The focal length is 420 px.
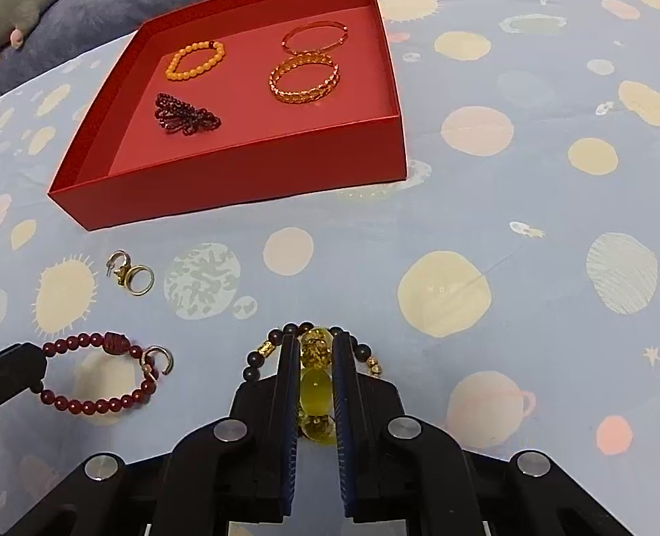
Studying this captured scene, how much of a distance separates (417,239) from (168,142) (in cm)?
21.4

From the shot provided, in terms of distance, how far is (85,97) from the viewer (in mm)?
400

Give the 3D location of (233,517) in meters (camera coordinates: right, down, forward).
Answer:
(-0.018, 0.047, 0.067)

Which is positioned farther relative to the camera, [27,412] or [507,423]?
[27,412]

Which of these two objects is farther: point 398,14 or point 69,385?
point 398,14

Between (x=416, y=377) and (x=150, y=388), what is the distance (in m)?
0.140

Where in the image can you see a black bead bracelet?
(261, 354)

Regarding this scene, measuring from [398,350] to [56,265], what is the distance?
257 millimetres

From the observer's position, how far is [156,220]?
0.884 ft

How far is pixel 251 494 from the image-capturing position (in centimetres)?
6.7

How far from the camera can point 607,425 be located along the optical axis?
151mm

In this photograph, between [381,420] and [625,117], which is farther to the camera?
[625,117]

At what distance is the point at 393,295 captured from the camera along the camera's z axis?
0.208 metres

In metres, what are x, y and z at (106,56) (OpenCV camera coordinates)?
(-0.298, -0.280, 0.448)

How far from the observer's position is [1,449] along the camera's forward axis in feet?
0.669

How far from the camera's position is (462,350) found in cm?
18.6

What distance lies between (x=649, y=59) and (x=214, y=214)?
1.258 ft

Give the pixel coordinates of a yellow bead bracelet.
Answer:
(315, 389)

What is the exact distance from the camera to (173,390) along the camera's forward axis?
20.7cm
